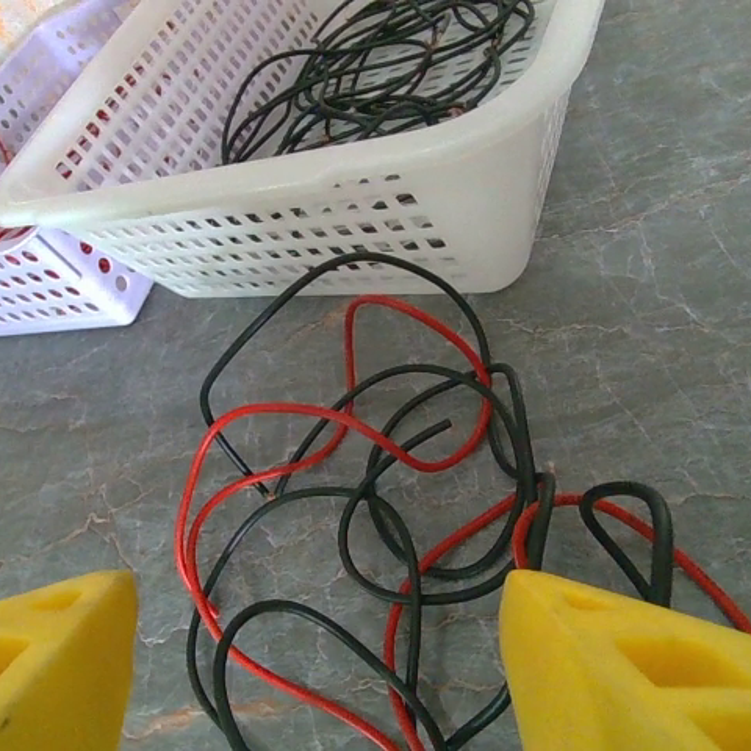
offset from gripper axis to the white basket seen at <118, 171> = Left: 4.3 inches, up: 1.0 inches
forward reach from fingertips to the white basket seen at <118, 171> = 10.8 inches
